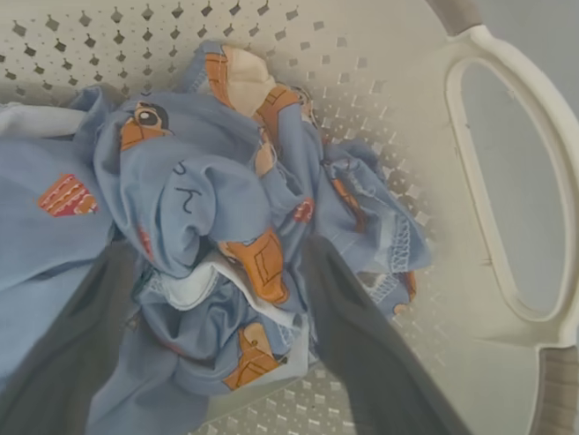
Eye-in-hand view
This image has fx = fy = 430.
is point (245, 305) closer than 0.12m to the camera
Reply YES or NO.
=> NO.
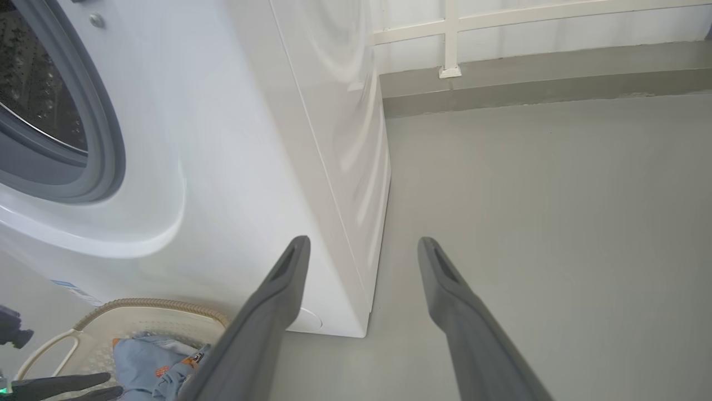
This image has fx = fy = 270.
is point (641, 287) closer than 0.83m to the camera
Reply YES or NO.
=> YES.
